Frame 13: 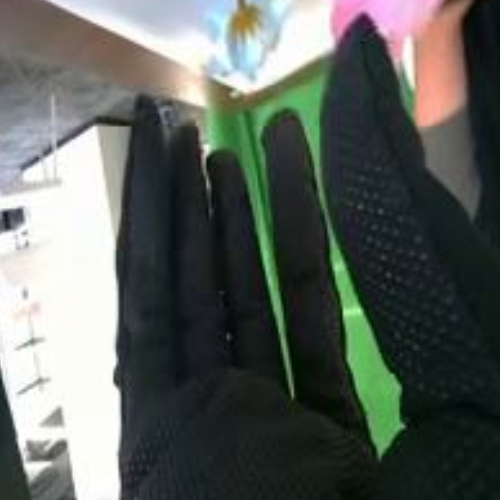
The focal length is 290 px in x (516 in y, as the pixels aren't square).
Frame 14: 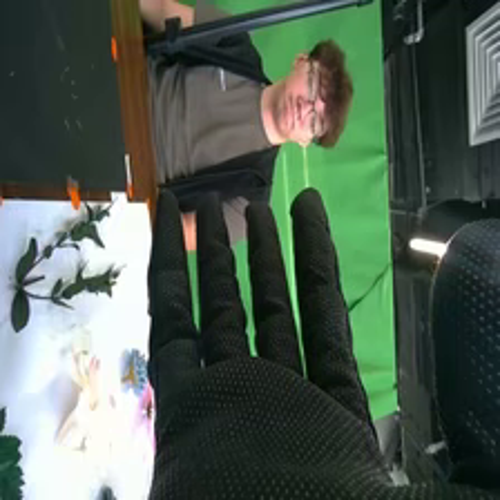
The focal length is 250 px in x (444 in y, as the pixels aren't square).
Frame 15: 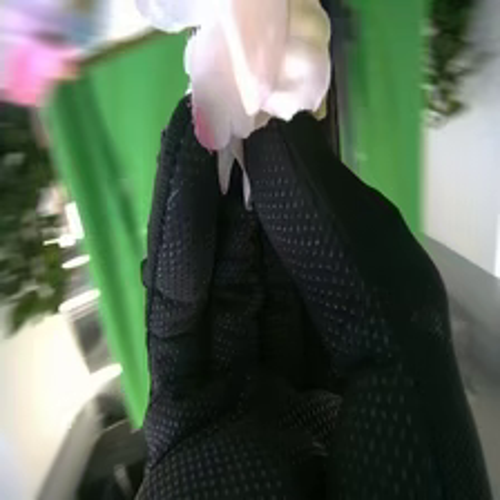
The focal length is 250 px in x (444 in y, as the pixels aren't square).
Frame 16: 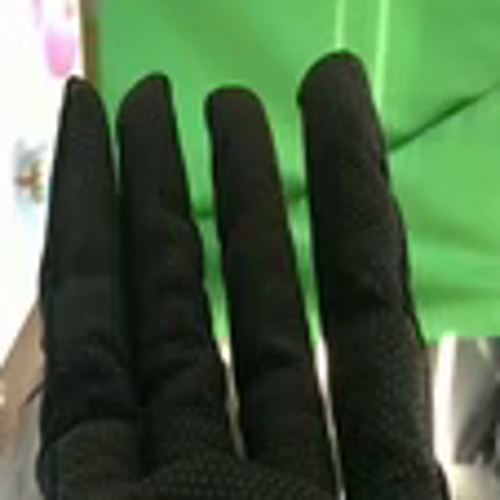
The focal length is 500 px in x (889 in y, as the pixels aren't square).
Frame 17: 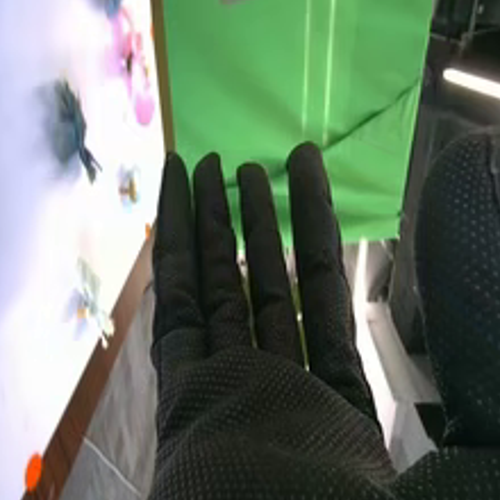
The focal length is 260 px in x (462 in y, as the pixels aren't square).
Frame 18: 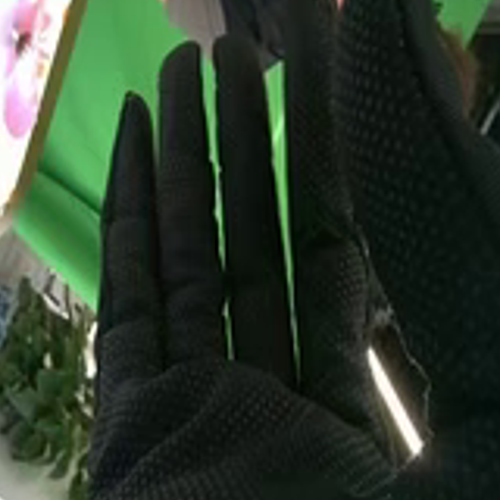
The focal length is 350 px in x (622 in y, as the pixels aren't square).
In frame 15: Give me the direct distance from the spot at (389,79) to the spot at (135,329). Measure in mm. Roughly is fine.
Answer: 1489
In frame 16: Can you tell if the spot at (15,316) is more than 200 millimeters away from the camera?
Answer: Yes
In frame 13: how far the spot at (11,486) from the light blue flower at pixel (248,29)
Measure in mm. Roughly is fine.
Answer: 847
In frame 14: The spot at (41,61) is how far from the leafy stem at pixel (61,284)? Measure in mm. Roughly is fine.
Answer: 109
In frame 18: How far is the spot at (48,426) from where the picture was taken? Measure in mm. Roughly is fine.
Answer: 2543
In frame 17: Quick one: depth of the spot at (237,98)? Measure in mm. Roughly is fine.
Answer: 1233
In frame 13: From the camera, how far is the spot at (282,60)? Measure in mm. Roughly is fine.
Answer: 218
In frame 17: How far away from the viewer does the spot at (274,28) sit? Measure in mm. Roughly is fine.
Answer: 1142
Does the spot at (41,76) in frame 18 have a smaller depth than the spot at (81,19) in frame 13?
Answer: No
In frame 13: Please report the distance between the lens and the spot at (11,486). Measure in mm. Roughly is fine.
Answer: 653
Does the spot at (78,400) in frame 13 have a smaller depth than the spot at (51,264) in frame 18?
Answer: No
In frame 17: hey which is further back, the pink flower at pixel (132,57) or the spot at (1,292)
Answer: pink flower at pixel (132,57)
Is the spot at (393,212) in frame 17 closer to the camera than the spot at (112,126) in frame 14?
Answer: No
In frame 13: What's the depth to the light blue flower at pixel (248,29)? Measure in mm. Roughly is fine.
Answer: 124
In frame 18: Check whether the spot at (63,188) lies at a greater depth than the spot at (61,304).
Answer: No
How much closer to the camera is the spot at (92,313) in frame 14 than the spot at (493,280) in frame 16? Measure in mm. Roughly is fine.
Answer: 1078
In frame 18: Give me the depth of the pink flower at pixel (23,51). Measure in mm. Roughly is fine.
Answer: 261
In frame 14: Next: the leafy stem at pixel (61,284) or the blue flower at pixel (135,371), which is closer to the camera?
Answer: leafy stem
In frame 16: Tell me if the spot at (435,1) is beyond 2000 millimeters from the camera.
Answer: No
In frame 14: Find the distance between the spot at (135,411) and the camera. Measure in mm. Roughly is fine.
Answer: 324
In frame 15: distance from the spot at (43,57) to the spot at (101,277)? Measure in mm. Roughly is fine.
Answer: 1176
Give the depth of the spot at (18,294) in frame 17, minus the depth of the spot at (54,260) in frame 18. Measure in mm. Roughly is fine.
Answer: -1160
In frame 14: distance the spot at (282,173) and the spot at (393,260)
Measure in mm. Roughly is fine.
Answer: 1392
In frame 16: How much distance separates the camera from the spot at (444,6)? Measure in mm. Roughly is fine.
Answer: 1242
